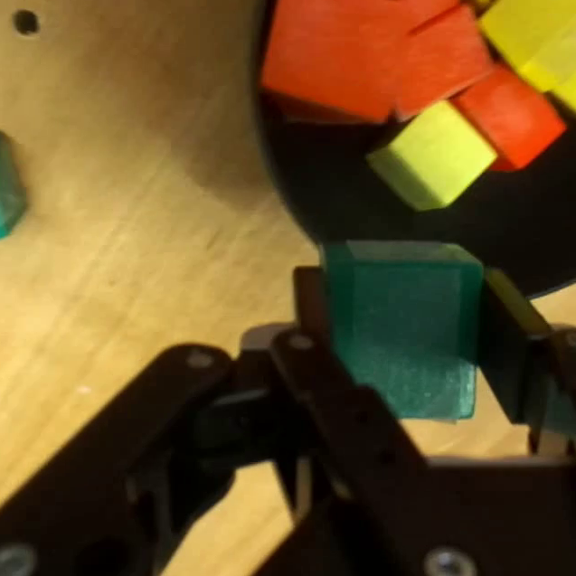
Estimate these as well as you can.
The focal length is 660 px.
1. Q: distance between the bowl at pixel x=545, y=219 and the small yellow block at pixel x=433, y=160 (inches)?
2.3
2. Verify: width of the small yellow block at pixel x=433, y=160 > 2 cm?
yep
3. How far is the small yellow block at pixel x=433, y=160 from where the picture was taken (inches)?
10.0
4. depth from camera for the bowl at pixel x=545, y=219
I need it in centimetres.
27.2
